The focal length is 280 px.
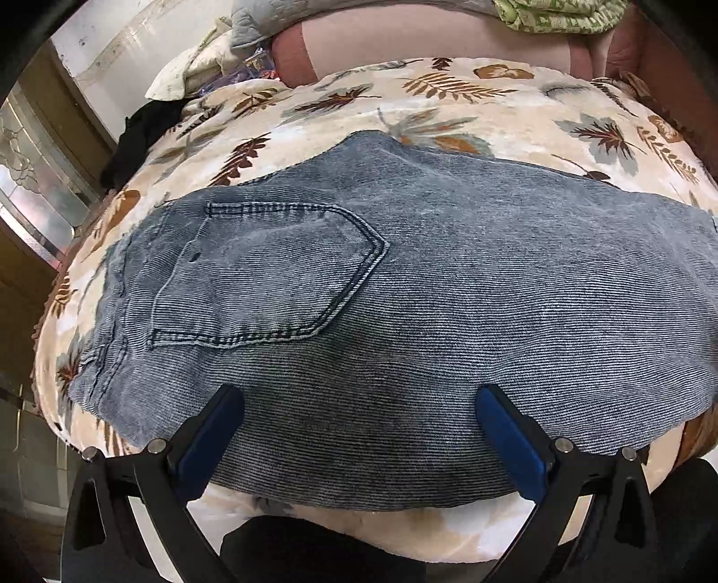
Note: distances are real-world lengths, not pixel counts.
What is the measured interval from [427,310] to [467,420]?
0.049 metres

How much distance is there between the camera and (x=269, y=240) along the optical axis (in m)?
0.151

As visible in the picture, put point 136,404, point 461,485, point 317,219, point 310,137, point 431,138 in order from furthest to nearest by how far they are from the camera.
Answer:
point 310,137
point 431,138
point 317,219
point 136,404
point 461,485

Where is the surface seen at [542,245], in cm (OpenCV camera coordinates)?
(9.7, -3.3, 11.9)

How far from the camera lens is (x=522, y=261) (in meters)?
0.117

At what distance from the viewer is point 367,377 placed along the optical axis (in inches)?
4.10

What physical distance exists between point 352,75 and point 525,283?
1.715 ft

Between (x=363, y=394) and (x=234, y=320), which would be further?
(x=234, y=320)

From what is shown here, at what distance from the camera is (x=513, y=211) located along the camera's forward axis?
136mm

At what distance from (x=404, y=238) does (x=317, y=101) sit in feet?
1.166

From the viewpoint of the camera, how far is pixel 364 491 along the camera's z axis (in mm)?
83

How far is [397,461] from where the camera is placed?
0.088 meters

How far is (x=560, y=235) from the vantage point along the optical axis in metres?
0.119

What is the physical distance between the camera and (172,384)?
0.107 m

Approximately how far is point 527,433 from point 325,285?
0.341ft

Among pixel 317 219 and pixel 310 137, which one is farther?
pixel 310 137

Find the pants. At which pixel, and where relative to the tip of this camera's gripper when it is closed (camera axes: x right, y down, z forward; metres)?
(448, 292), offset (0.041, -0.042, -0.012)

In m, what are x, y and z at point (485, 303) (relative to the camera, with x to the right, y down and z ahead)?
(0.056, -0.002, 0.112)
